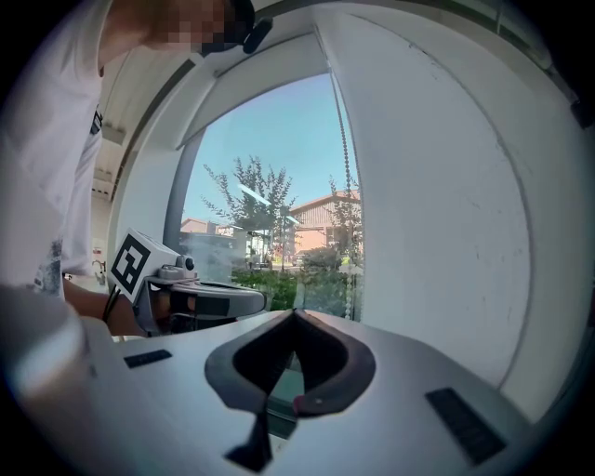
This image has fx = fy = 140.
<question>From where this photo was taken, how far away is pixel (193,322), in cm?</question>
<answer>Approx. 14.1 cm</answer>
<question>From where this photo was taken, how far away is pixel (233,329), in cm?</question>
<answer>Approx. 6.9 cm</answer>
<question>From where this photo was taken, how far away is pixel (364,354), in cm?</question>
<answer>Approx. 4.8 cm</answer>
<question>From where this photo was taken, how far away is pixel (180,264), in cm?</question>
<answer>Approx. 16.6 cm</answer>
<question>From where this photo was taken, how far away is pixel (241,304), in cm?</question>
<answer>Approx. 14.6 cm</answer>
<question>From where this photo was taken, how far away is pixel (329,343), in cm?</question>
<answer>Approx. 6.6 cm</answer>
